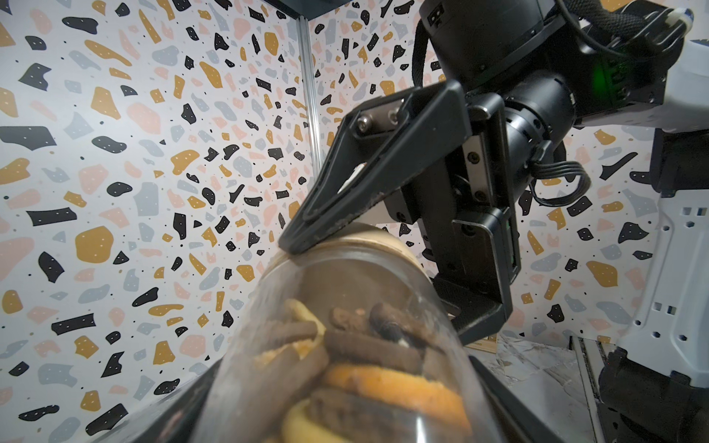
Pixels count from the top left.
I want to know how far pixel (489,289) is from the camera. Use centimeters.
14.1
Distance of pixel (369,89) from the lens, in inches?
31.0
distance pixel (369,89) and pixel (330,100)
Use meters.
0.152
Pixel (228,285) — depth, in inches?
26.6
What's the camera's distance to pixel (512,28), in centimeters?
13.5
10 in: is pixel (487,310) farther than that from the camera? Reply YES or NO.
NO
